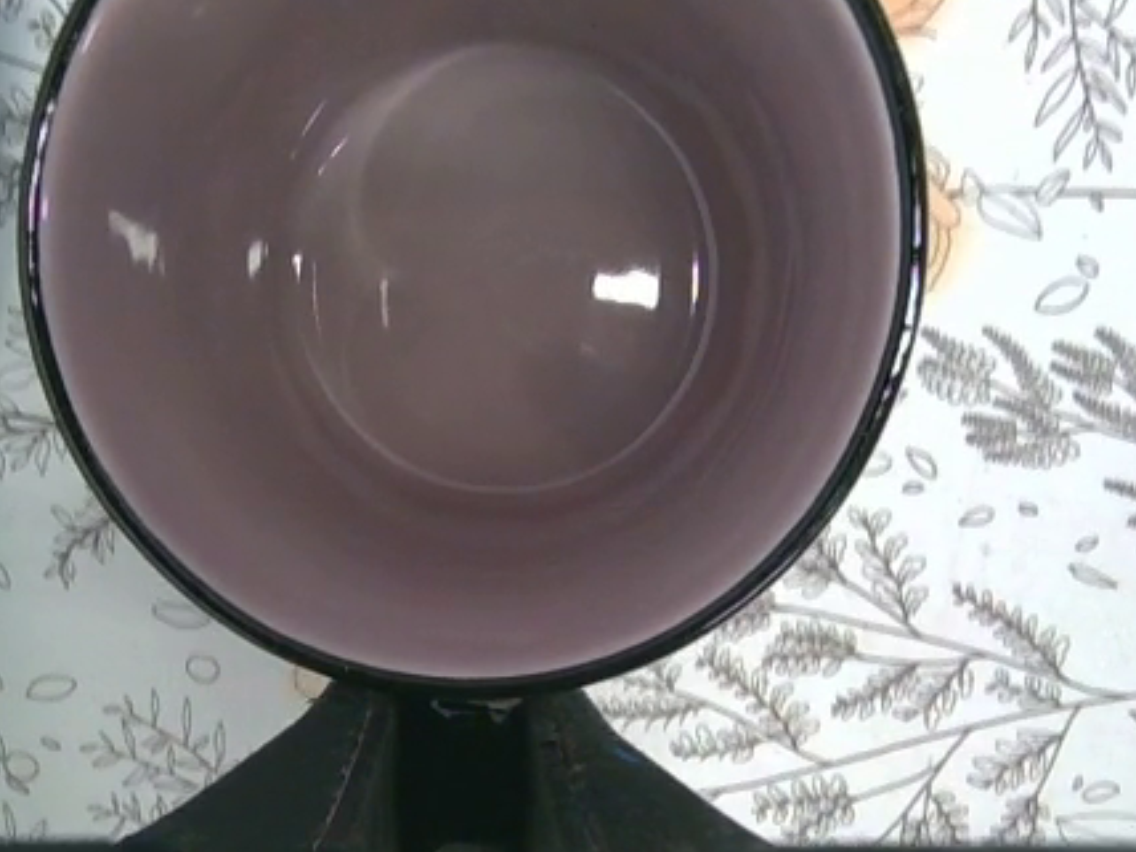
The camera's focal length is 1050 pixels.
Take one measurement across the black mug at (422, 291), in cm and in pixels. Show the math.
Real span ≈ 8.5 cm
Opposite edges: (27, 291), (906, 291)
Span in the image = 906 - 27 = 879 px
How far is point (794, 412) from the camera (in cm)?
11.0
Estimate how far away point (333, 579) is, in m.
0.115
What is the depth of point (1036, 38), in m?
0.170
